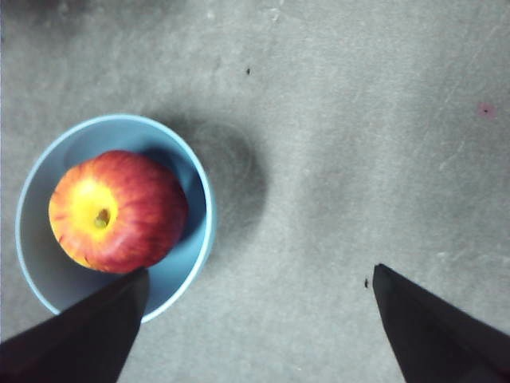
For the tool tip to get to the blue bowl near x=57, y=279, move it 4.7 in to the left, 2.1 in down and 2.9 in forward.
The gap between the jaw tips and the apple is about 4.1 in.
